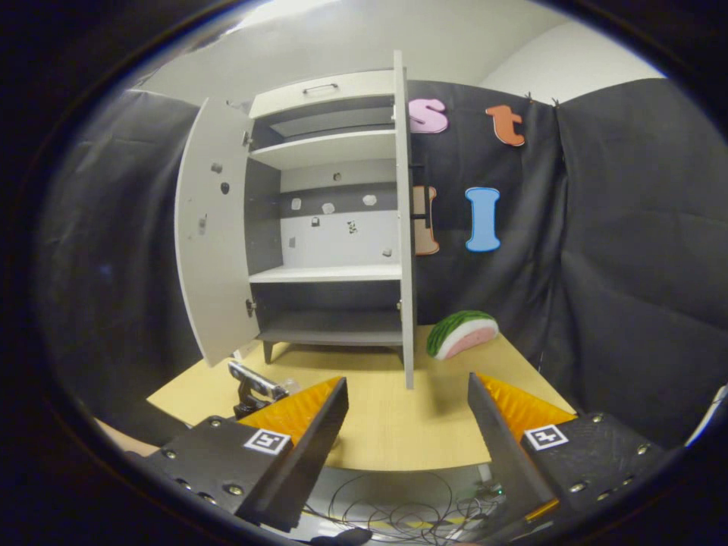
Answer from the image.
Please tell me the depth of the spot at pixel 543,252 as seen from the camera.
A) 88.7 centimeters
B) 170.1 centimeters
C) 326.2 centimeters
A) 88.7 centimeters
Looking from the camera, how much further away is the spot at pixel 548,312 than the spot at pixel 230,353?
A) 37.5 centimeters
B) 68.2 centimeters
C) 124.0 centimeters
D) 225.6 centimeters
A) 37.5 centimeters
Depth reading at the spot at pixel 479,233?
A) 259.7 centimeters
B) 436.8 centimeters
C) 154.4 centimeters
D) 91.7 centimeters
D) 91.7 centimeters
